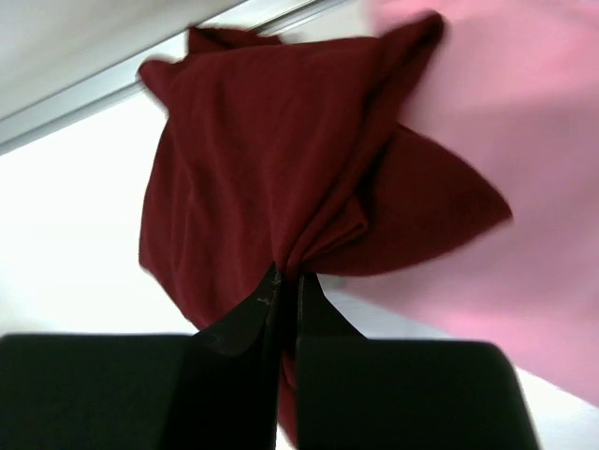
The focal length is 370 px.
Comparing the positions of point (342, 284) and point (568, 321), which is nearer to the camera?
point (568, 321)

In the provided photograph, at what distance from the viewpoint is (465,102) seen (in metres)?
0.211

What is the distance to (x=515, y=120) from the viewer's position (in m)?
0.204

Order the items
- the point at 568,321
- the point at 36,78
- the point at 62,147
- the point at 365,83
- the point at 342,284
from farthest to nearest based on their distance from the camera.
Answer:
the point at 62,147
the point at 36,78
the point at 342,284
the point at 568,321
the point at 365,83

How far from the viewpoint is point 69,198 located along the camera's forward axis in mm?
355

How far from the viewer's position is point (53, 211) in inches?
14.41

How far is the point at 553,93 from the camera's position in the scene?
196 mm

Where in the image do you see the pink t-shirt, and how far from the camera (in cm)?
(506,123), 20.6 cm

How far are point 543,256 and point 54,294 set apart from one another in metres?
0.444

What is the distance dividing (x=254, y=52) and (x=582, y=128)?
183mm

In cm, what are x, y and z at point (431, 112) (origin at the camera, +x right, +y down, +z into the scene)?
(7.4, -6.5, 21.9)

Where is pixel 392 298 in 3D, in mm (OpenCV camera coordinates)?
(59, 53, 255)

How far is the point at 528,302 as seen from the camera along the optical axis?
0.708 ft

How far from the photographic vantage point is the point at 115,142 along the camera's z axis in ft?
1.067

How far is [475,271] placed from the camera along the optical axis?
8.83 inches

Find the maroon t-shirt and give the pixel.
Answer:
[271,179]

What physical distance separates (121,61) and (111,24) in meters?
0.040

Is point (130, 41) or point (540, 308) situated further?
point (130, 41)

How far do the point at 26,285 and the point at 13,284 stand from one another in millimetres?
22
